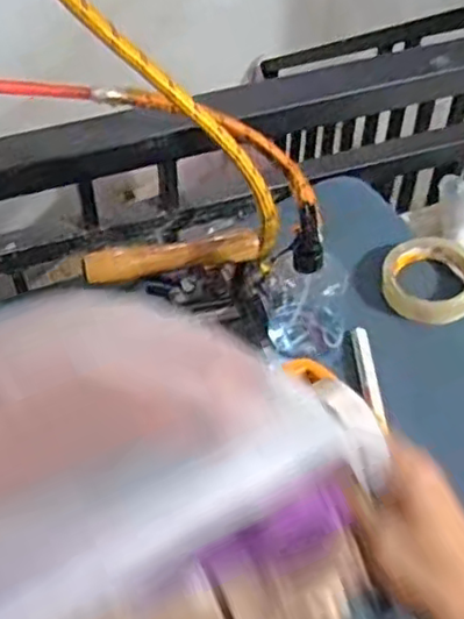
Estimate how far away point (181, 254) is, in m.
0.707
